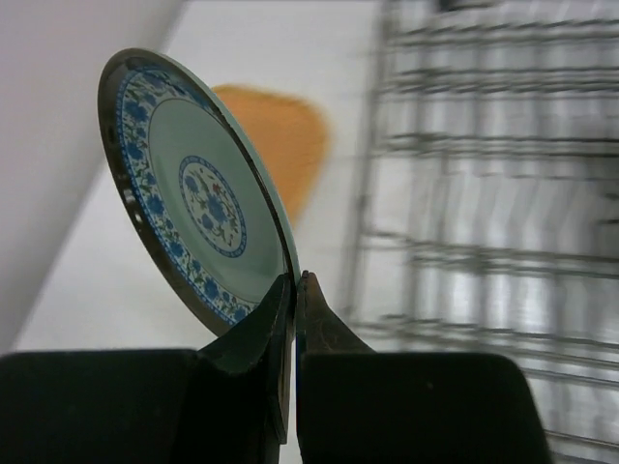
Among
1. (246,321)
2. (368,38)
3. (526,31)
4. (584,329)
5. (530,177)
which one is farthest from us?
(368,38)

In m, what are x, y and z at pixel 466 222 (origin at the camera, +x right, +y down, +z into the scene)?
(0.144, -0.011, 0.355)

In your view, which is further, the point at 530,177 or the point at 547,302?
the point at 530,177

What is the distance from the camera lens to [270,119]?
0.433 m

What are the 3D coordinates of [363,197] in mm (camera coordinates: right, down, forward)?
(52, -38, 388)

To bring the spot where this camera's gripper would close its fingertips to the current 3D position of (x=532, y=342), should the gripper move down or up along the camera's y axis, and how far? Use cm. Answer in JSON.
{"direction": "down", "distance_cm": 6.8}

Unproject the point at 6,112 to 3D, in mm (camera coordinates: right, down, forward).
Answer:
(-332, -133, 411)

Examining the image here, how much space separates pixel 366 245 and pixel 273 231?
222mm

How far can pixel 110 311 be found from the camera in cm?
40.5

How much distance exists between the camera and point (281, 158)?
1.359 ft

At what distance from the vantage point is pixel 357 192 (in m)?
0.392

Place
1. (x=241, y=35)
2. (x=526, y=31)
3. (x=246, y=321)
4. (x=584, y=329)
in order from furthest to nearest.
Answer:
1. (x=241, y=35)
2. (x=526, y=31)
3. (x=584, y=329)
4. (x=246, y=321)

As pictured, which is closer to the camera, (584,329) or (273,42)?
(584,329)

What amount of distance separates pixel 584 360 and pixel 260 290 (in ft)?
0.890

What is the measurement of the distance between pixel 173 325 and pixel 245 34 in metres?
0.386

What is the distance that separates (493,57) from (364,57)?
0.143m

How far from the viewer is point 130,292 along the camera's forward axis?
0.409m

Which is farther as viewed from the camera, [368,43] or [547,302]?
[368,43]

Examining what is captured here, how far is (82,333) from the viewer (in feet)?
1.324

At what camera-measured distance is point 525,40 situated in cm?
41.0

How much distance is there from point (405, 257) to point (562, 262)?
13.1 centimetres

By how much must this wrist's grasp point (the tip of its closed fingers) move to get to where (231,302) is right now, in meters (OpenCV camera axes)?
(-0.037, 0.016, 0.053)

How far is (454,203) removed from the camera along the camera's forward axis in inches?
14.31

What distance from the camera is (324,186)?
403mm

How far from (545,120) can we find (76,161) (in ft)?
1.822

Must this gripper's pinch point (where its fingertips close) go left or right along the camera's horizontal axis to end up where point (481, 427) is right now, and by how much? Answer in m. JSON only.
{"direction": "right", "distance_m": 0.019}

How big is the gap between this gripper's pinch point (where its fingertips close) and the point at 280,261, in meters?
0.017
